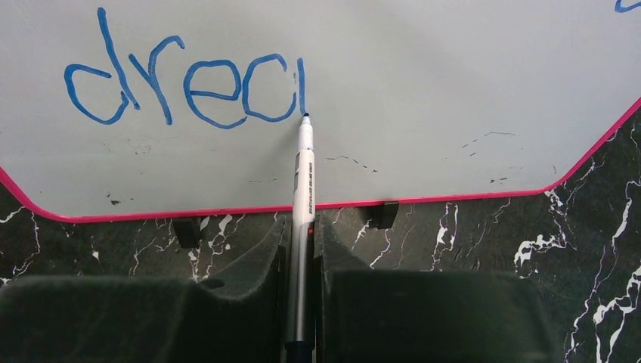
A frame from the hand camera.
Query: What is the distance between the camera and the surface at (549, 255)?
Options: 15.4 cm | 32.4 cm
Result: 32.4 cm
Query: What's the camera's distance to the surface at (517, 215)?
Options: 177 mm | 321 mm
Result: 321 mm
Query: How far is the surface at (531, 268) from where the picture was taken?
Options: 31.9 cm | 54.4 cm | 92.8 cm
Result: 31.9 cm
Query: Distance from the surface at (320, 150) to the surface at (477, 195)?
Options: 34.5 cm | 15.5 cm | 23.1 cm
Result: 15.5 cm
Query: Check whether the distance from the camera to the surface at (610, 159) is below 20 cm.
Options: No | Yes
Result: No
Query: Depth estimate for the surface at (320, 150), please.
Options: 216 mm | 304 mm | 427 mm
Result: 216 mm
